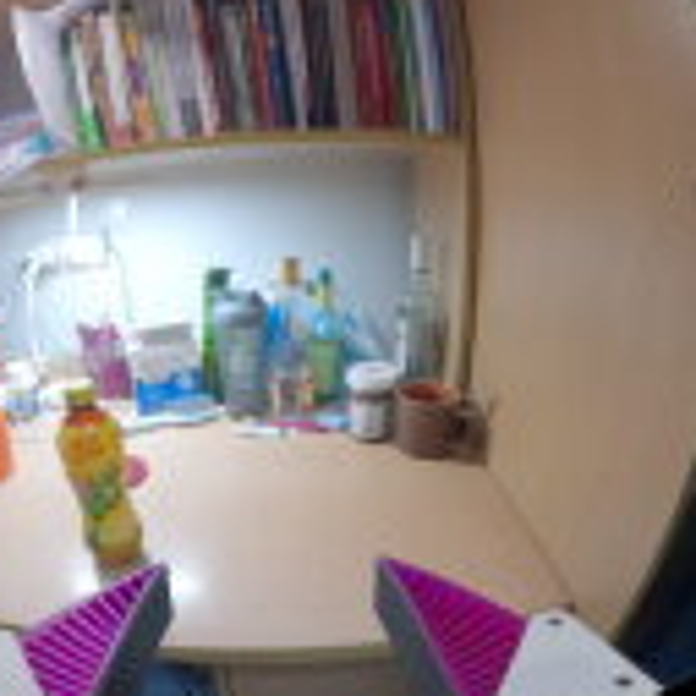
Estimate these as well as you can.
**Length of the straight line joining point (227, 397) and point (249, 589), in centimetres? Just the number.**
42.3

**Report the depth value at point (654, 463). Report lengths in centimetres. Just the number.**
32.9

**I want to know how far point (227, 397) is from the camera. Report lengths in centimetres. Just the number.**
81.2

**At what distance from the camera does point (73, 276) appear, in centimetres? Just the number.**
89.8

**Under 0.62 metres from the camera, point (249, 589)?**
yes

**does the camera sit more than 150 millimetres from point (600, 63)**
yes

